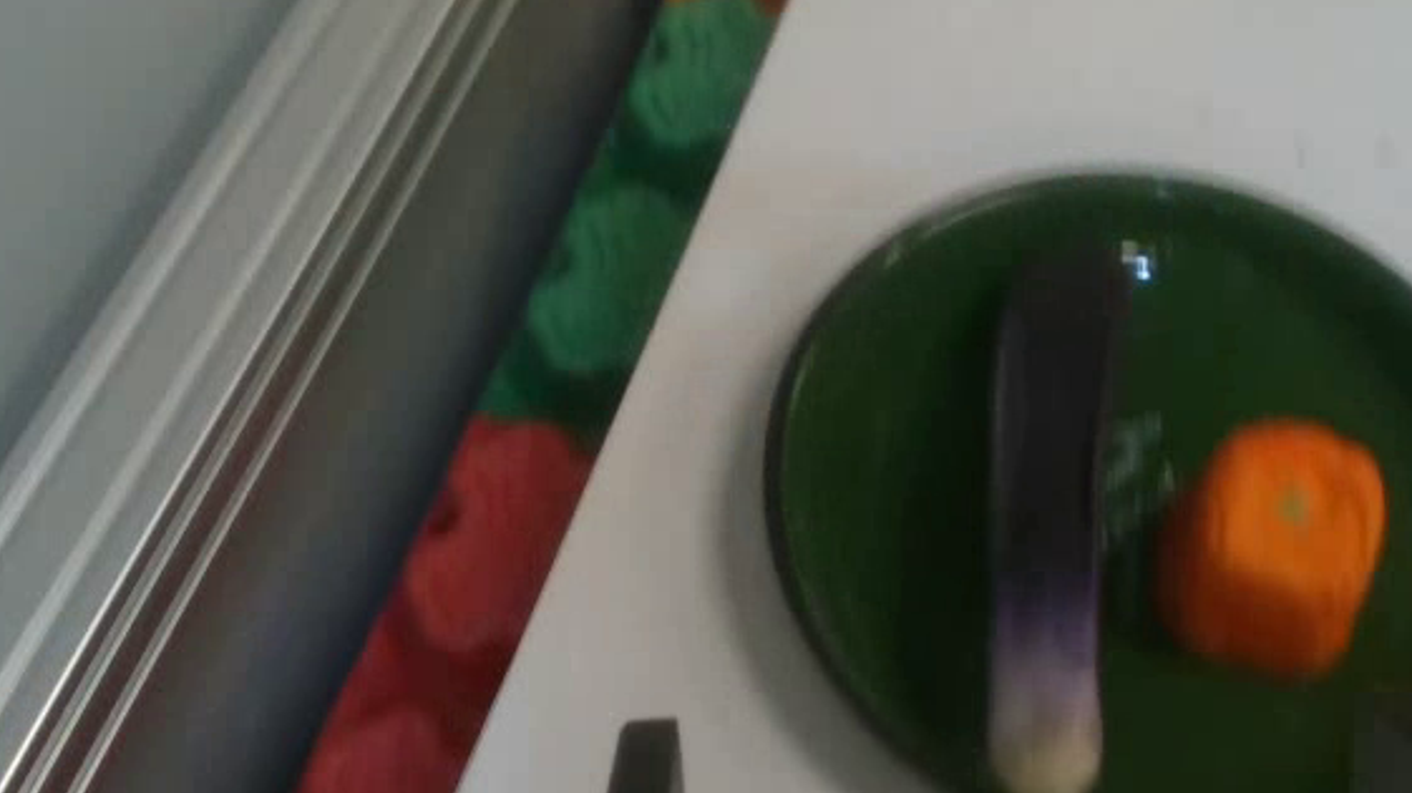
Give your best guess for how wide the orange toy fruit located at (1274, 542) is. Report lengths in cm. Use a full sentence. For the orange toy fruit located at (1274, 542), the width is 5.8 cm.
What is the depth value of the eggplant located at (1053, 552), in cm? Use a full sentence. From the viewpoint of this photo, the eggplant located at (1053, 552) is 41.9 cm away.
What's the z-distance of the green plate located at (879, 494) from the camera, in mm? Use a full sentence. The green plate located at (879, 494) is at a depth of 471 mm.
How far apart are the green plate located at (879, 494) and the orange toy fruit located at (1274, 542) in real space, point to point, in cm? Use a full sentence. Between the green plate located at (879, 494) and the orange toy fruit located at (1274, 542), the distance is 11.6 cm.
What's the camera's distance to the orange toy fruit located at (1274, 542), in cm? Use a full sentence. The distance from the camera to the orange toy fruit located at (1274, 542) is 42.2 cm.
